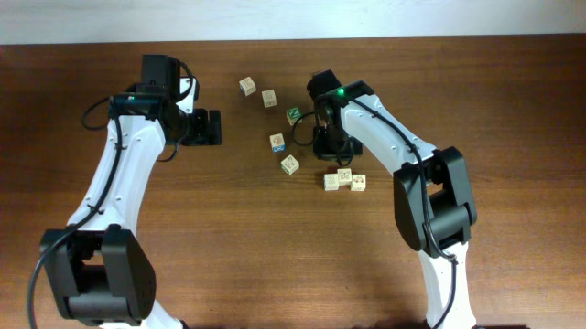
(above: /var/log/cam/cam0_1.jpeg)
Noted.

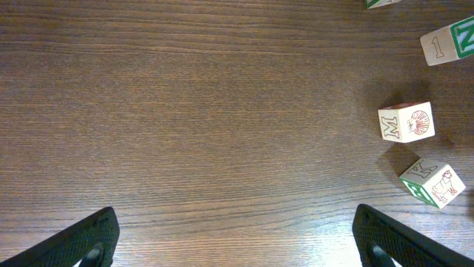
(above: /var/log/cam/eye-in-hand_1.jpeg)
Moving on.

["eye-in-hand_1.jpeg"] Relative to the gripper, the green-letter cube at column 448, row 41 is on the right.
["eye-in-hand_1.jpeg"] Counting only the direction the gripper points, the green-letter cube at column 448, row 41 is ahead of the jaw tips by 5.9 inches.
